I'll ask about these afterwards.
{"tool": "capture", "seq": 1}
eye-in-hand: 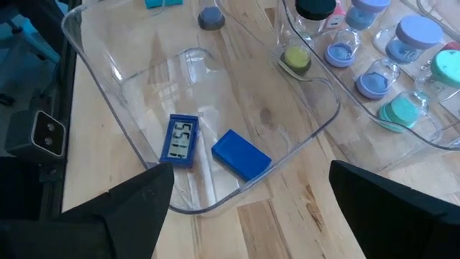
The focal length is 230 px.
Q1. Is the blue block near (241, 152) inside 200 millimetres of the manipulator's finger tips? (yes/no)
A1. Yes

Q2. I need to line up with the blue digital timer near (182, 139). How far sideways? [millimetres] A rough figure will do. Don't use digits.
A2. Seventy-one millimetres left

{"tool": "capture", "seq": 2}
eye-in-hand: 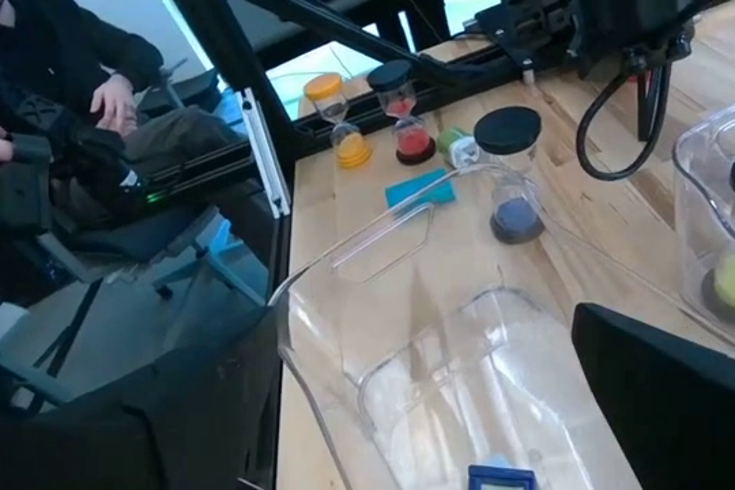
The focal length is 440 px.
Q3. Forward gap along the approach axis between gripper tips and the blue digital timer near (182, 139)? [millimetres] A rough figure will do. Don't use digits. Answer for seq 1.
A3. One hundred fifty-two millimetres

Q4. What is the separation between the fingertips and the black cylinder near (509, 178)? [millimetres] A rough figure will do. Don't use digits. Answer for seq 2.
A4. Two hundred twenty-seven millimetres

